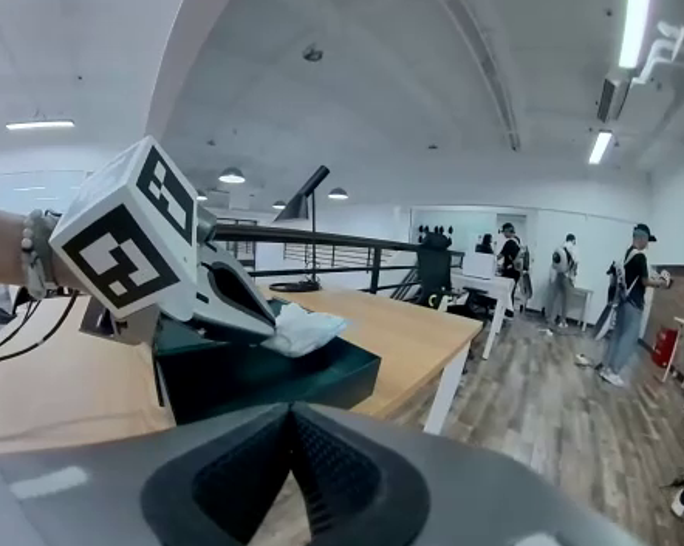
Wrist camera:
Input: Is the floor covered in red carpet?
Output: No, it looks like wood planks.
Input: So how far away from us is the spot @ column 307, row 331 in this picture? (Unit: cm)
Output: 24
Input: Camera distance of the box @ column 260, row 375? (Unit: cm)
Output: 30
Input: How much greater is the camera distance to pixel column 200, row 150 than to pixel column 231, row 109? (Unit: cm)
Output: 103
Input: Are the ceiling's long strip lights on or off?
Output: The strip lights are on.
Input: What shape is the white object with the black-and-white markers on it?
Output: A cube
